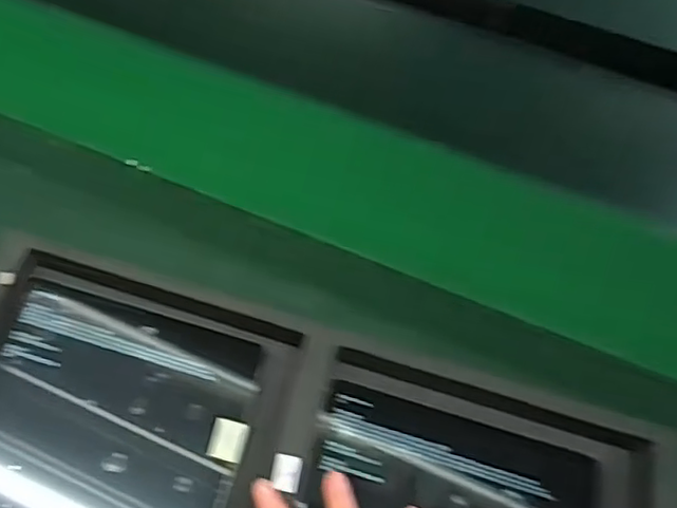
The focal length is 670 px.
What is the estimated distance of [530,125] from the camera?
4.074ft

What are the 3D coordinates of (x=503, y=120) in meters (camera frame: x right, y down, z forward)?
(0.265, -0.223, 1.240)

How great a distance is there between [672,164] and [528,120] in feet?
0.855

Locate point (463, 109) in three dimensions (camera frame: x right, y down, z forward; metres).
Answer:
(0.200, -0.246, 1.240)

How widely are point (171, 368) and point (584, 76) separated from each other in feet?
3.317

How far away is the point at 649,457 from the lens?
1.396 feet

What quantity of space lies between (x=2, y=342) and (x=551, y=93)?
3.452ft

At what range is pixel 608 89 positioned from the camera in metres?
1.227

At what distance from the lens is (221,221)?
0.591 meters

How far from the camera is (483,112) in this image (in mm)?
1239

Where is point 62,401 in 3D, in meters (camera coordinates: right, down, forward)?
(-0.167, 0.090, 0.378)

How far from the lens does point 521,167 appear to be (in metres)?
1.267

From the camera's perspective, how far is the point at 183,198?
0.581 meters

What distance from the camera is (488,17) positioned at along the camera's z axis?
118.5 centimetres

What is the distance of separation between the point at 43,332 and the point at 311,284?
0.256 m

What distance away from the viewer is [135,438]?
14.99 inches

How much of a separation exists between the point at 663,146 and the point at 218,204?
94.3 cm
